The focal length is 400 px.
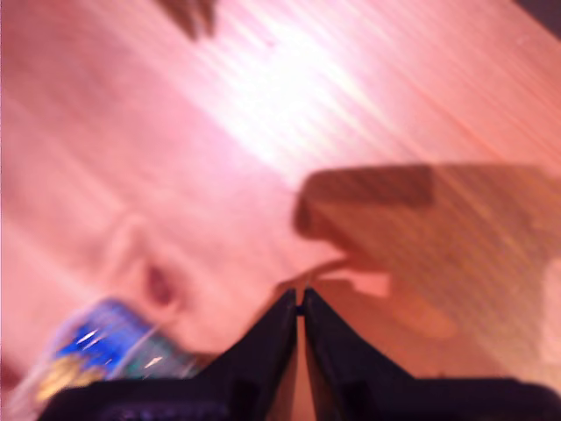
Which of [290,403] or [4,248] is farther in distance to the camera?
[4,248]

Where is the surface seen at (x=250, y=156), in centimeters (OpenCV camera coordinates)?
(-1.2, -2.0, 13.6)

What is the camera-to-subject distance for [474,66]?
12.1 centimetres

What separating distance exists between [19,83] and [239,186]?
8.9cm

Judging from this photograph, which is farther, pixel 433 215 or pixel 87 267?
pixel 87 267

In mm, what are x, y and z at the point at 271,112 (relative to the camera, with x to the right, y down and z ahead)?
(-5, -34, 132)

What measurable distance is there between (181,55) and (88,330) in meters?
0.104

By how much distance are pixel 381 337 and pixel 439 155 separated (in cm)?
6.5

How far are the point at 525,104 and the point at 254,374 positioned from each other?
110 mm

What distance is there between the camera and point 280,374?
0.094 metres

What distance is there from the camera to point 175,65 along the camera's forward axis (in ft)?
0.441

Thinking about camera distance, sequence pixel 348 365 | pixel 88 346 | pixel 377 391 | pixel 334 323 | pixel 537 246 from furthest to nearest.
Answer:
pixel 88 346
pixel 537 246
pixel 334 323
pixel 348 365
pixel 377 391

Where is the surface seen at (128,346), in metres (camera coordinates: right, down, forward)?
(-0.058, 0.048, 0.146)

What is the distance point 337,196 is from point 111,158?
0.082 metres

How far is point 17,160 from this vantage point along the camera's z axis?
0.493 ft

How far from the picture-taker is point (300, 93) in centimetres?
13.0

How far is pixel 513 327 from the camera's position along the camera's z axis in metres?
0.132

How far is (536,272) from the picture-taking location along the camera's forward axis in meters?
0.128

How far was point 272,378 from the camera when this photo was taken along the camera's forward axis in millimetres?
83

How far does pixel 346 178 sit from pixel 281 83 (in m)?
0.038

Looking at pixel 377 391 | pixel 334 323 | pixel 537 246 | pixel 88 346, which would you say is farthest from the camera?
pixel 88 346

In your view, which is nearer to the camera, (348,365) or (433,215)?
(348,365)

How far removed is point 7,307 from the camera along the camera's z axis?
16.4cm
